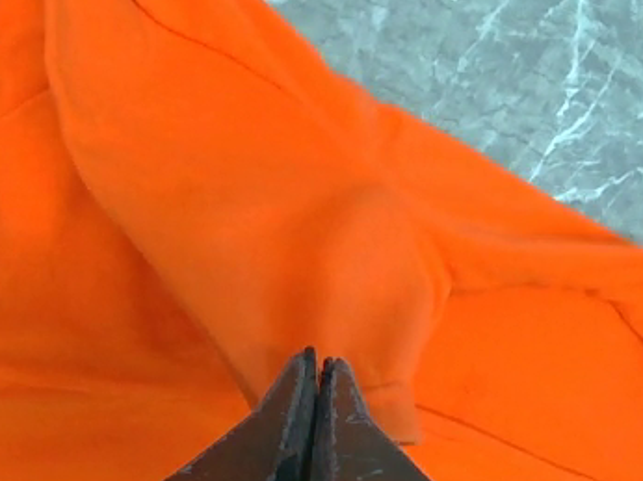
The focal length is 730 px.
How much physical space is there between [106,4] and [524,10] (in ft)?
0.751

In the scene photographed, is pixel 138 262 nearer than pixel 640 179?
Yes

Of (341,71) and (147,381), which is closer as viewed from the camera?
(147,381)

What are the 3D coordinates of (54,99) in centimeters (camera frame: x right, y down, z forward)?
(-9.2, -4.9, 26.0)

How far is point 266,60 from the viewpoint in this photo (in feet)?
0.870

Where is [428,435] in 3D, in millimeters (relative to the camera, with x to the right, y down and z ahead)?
(57, 104, 378)

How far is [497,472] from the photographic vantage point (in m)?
0.404

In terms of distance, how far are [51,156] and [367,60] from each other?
0.151 metres

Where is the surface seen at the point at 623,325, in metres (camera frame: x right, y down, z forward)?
(0.186, 0.052, 0.436)

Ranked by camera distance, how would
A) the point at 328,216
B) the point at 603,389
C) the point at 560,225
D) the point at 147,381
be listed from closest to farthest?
the point at 328,216
the point at 147,381
the point at 560,225
the point at 603,389

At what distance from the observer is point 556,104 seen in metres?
0.407

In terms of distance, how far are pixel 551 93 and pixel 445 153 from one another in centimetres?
10.1

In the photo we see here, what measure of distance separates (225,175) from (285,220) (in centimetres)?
2.5

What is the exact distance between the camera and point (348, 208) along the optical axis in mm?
265

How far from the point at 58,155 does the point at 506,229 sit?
0.693 ft

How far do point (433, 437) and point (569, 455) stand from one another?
11.1 centimetres

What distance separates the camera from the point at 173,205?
25.0 centimetres

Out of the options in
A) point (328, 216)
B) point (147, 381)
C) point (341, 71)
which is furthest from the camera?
point (341, 71)

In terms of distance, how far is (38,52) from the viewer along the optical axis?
0.273m

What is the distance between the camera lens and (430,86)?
367 mm

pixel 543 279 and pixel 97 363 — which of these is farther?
pixel 543 279

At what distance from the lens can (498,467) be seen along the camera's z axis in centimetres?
40.5

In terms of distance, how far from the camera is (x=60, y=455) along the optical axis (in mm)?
296
